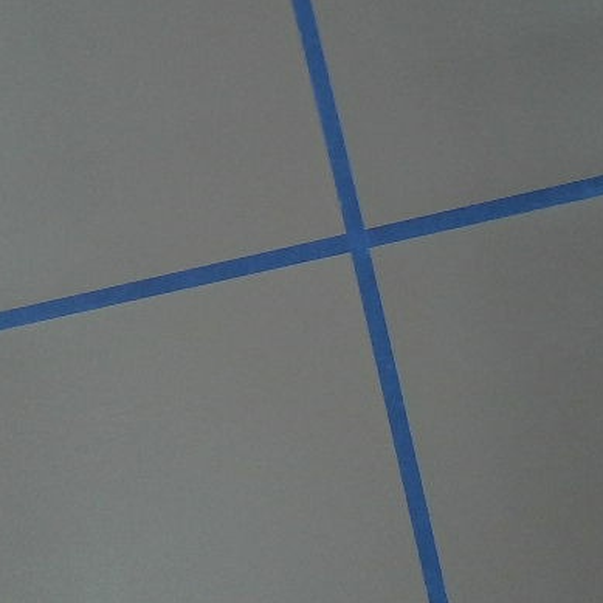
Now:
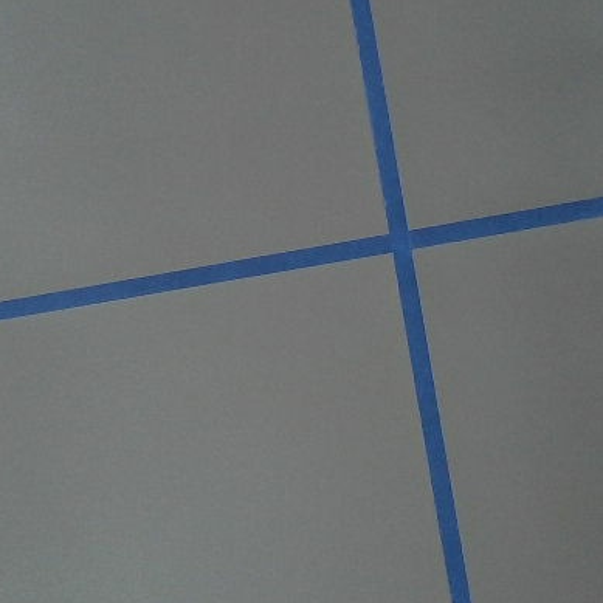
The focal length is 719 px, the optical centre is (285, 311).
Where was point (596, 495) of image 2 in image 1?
[563, 481]
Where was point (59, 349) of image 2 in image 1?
[29, 364]
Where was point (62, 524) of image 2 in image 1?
[42, 536]
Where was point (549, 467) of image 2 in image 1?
[516, 456]
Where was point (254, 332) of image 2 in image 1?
[219, 337]
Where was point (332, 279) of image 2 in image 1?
[292, 282]
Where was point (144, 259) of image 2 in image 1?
[108, 271]
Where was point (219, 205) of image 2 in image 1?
[177, 214]
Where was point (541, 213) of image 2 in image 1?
[495, 205]
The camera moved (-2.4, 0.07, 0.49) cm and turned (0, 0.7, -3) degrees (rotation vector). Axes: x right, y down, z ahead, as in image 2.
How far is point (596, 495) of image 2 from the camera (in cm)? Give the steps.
Same point in image 1: (563, 481)
Lens distortion: small
Corrected for the turn = (563, 481) rotated by (0, -0.7, 3) degrees = (544, 494)
Shift in x = 544 - 596 = -52 px
Pixels from centre = 544 - 285 = 259 px
Depth = (focal length * move right - pixels from centre * move ahead) / shift = (719 * (-2.4) - 259 * 0.49) / (-52) = (-1725.6 - 126.91) / (-52) = -1852.51 / (-52) = 35.6 cm
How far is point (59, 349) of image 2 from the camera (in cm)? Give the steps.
Same point in image 1: (29, 364)
Lens distortion: small
Corrected for the turn = (29, 364) rotated by (0, -0.7, 3) degrees = (17, 350)
Shift in x = 17 - 59 = -42 px
Pixels from centre = 17 - 285 = -268 px
Depth = (focal length * move right - pixels from centre * move ahead) / shift = (719 * (-2.4) - (-268) * 0.49) / (-42) = (-1725.6 - (-131.32)) / (-42) = -1594.28 / (-42) = 38.0 cm
